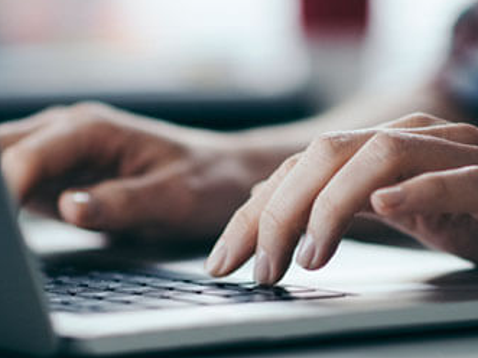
* **the laptop keyboard distance from viewpoint:** 0.640 m
* **distance between the surface at (338, 152) and the laptop keyboard at (159, 292):** 0.082 m
* **camera range to the surface at (338, 152):** 0.657 m
* **distance camera to the surface at (464, 234):** 0.715 m
